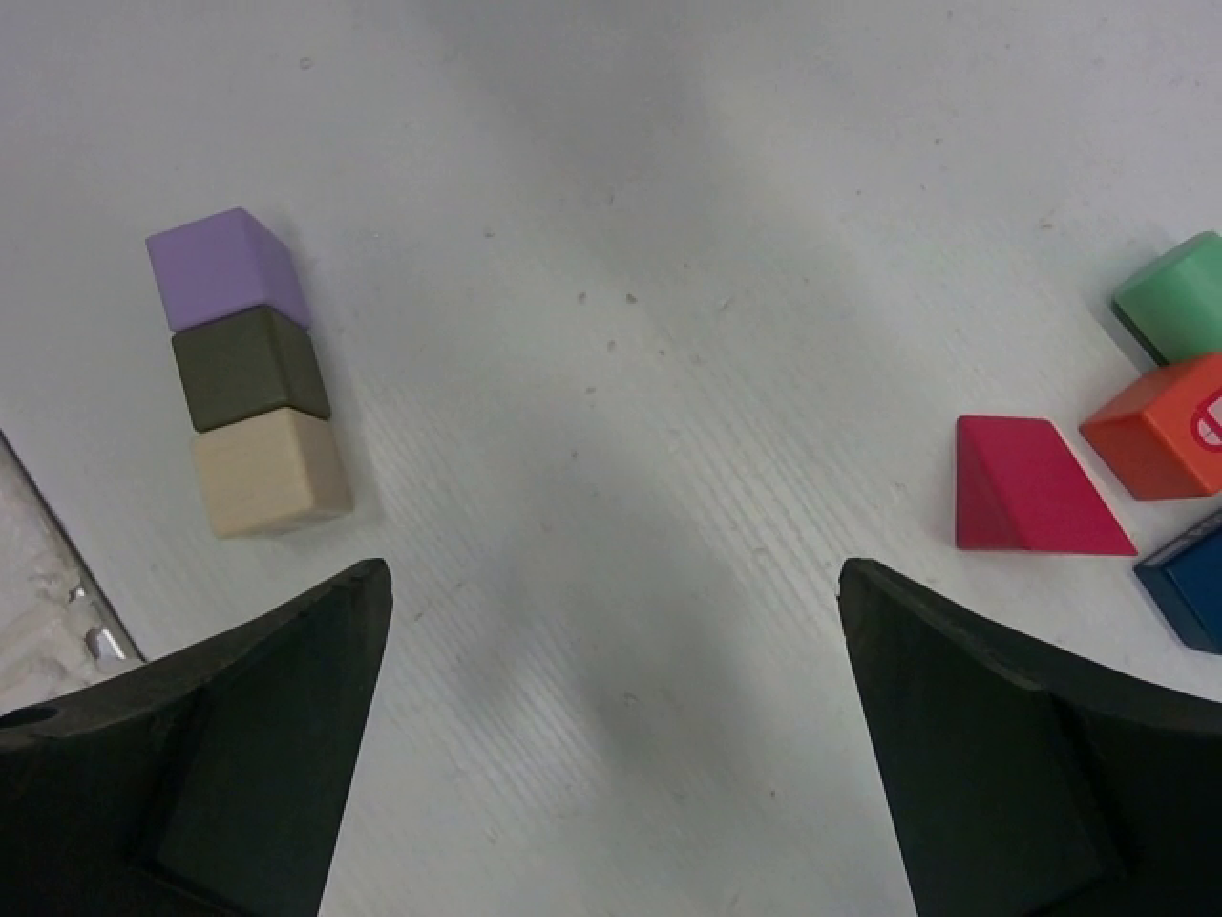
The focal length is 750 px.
<question>A curtain drawn across the picture starting from the right side would cover which first, the orange-red block seen at 1156,434 or the purple block seen at 222,266?
a: the purple block b: the orange-red block</question>
<answer>b</answer>
<question>If you stood in front of the camera, facing it, which way, left or right, would you turn your head to look straight at the dark olive block seen at 249,363?
a: right b: left</question>
<answer>a</answer>
<question>When pixel columns are numbered from the right, which object has the smaller column index, the blue block seen at 1180,574 or the tan block seen at 270,469?
a: the blue block b: the tan block</question>
<answer>a</answer>
<question>Suppose the orange-red block seen at 1156,434 was accidentally set down in the dark olive block seen at 249,363's spot. To return it, should it go left or right in this view?
a: left b: right</question>
<answer>b</answer>
